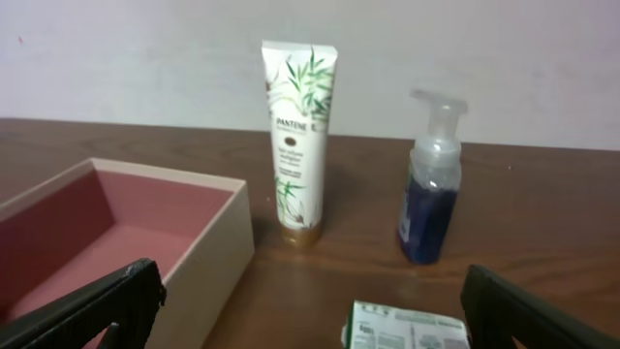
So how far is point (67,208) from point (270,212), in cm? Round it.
about 22cm
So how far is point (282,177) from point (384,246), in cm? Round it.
about 14cm
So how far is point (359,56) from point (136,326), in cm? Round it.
about 53cm
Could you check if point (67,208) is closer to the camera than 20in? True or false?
true
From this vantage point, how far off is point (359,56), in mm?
about 535mm
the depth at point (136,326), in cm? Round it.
about 9cm
